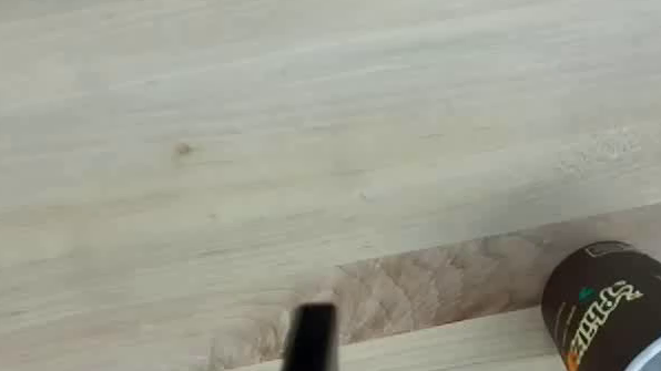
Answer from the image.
1. The point at x=520, y=358 is how far from the camera?
roughly 40.1 centimetres
2. From where this photo was taken, how far away is the point at x=473, y=4?
roughly 34.2 centimetres
3. Could you check if the point at x=222, y=60 is closer to the camera than 60 centimetres?
yes
